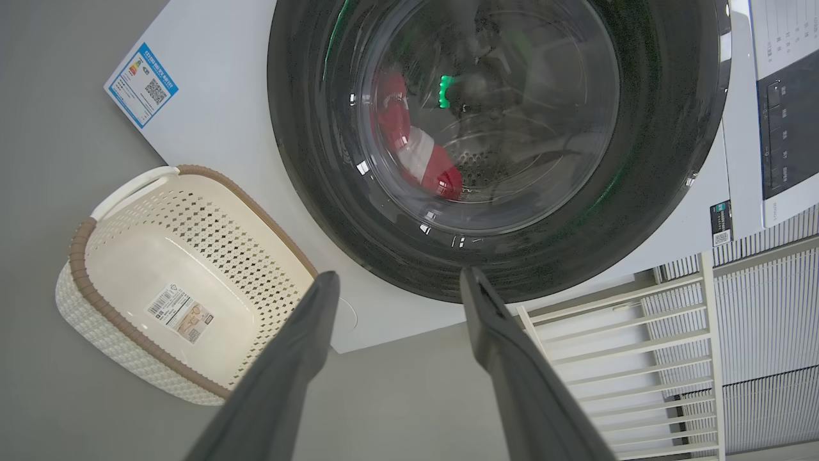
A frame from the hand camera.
A gripper closing on the paper sticker at pixel (143, 88) needs an opening of about 3 inches.
From where the picture was taken, the paper sticker at pixel (143, 88) is about 16 inches away.
